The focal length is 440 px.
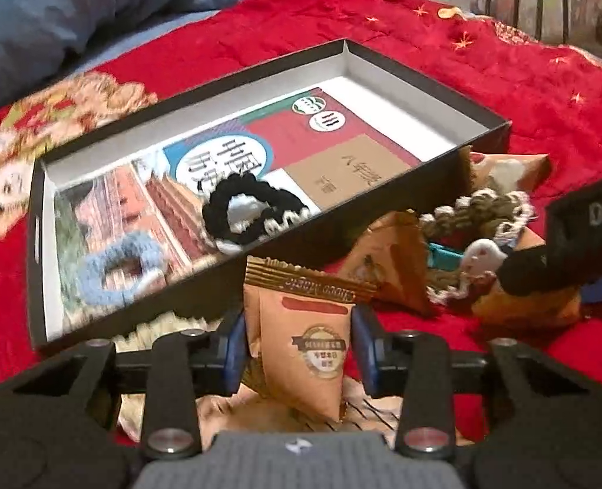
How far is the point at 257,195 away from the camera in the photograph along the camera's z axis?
0.910 feet

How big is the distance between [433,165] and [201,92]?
0.230 meters

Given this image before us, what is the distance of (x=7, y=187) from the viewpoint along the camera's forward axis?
375 millimetres

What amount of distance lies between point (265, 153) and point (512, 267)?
22.1cm

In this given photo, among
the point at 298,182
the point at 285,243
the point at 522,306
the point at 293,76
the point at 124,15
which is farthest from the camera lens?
the point at 124,15

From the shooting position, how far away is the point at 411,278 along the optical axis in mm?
211

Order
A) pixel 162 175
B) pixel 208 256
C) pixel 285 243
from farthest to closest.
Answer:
pixel 162 175, pixel 208 256, pixel 285 243

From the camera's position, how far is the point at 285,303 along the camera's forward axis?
143 mm

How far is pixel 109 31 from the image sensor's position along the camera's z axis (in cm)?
69.6

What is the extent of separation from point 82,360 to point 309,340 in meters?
0.073

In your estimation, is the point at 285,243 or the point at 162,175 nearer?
the point at 285,243

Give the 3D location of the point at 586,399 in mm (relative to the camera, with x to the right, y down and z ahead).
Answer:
(51, 29, 64)

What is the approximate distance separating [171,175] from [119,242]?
0.293ft

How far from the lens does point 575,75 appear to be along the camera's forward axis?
0.372 metres

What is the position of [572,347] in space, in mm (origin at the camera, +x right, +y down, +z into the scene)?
(131, 53, 180)

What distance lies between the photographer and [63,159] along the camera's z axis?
34.4cm

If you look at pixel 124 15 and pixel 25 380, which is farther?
pixel 124 15

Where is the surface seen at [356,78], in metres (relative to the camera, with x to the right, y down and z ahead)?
(0.055, -0.164, 0.410)

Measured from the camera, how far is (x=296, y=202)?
0.890 feet

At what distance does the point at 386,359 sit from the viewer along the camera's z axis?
0.332ft

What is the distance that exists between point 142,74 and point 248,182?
35.1cm

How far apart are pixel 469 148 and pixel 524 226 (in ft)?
0.224

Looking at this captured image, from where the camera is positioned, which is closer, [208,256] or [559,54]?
[208,256]
